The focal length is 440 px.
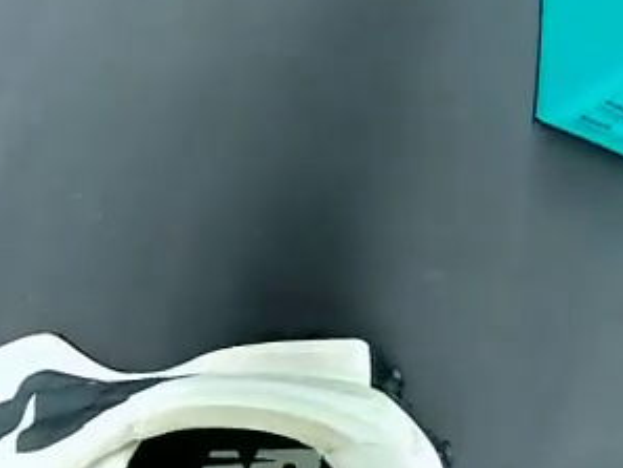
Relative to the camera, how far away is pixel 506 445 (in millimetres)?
185

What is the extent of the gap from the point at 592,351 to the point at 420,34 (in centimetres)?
19.6

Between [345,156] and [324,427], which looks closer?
[324,427]

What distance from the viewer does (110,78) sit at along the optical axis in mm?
211

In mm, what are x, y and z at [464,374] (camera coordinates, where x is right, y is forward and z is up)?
(71, 191, -66)

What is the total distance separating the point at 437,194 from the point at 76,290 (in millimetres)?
180

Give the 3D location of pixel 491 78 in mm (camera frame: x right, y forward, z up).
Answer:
(90, 215, 88)

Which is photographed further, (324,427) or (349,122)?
(349,122)

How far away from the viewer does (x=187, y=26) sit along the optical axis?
8.52 inches

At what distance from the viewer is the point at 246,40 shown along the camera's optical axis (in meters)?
0.215

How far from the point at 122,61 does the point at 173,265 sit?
11.7 cm

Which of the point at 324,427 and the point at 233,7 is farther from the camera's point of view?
the point at 233,7

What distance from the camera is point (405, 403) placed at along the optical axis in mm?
187

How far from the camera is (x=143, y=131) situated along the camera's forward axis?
0.678 ft

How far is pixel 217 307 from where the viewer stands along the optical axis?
0.637ft

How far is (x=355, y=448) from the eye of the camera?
0.324 ft

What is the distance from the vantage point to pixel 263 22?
0.217 m

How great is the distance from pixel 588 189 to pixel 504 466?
0.158 metres

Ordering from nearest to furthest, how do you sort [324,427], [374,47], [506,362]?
[324,427] → [506,362] → [374,47]

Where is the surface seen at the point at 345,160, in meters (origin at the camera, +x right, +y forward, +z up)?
(0.014, 0.205, 0.034)

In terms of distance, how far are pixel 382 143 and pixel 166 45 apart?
0.423 feet

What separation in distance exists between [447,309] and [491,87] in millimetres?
122

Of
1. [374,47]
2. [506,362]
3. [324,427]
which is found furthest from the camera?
[374,47]
